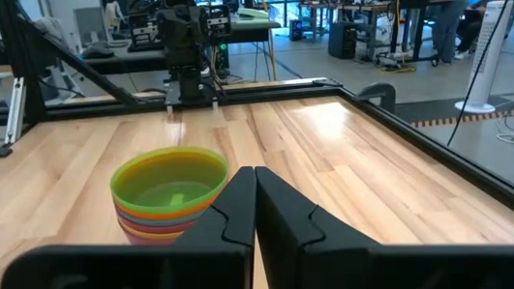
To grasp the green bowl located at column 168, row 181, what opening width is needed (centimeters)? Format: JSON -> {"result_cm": 11.2}
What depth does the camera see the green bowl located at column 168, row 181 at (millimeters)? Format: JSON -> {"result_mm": 351}
